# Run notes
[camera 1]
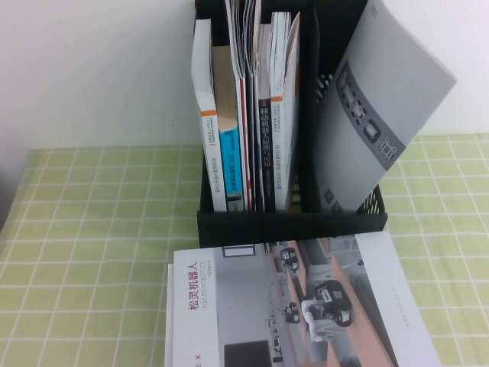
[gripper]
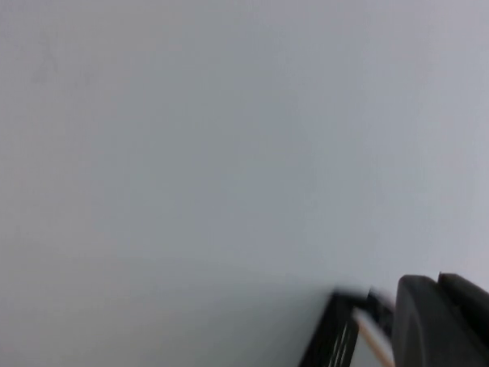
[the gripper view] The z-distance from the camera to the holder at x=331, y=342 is 56.6cm.
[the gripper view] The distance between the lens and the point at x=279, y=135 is 56.2cm.
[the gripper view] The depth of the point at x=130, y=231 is 56.6cm.
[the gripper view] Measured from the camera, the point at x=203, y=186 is 56.4cm away.
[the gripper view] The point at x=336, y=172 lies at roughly 58.0cm from the camera.
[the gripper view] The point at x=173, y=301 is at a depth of 59.4cm.
